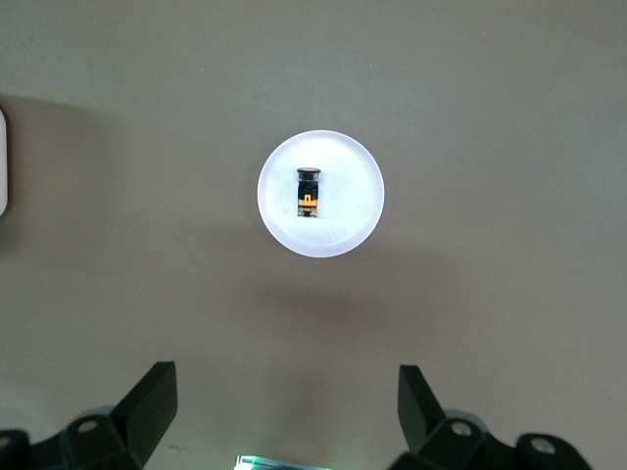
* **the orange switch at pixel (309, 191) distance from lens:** 53.3 cm
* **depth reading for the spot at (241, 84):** 54.5 cm
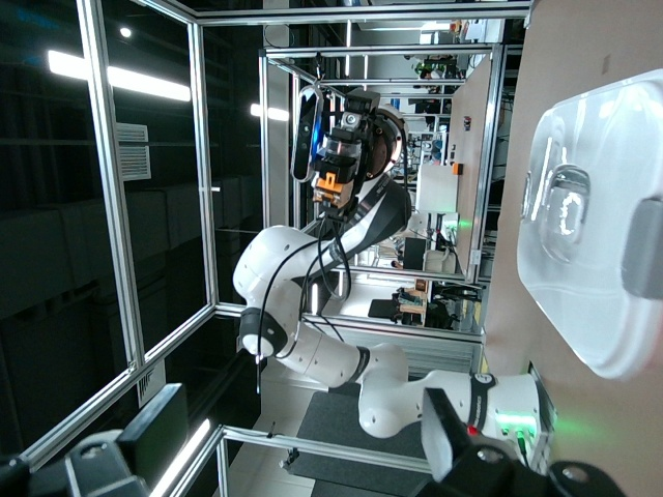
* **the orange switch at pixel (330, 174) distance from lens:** 45.5 cm
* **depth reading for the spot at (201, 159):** 159.9 cm
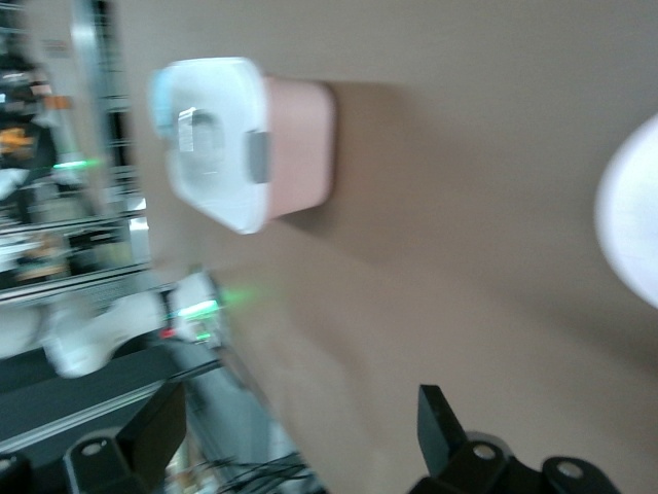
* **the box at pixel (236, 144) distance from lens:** 54.0 cm
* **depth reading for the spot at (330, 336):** 72.1 cm
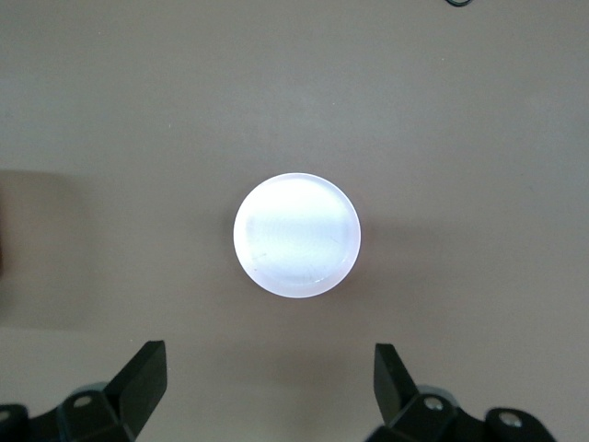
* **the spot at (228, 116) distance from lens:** 51.5 cm
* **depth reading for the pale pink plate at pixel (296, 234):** 53.2 cm
